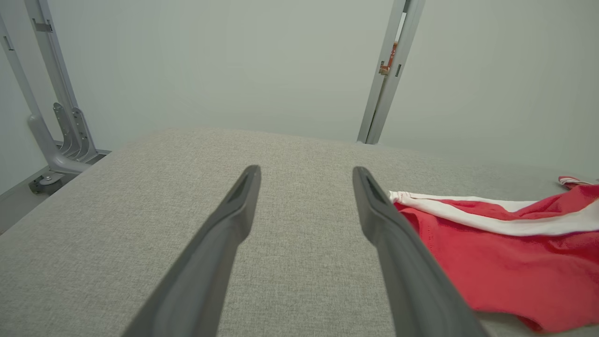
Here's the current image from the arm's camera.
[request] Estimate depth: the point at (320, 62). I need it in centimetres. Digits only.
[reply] 67.1
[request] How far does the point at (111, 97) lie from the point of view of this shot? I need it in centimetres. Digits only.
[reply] 74.4
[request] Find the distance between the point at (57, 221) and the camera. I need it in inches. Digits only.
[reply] 9.2
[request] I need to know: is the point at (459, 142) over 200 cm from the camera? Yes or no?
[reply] no
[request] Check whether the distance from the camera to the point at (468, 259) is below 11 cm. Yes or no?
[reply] no
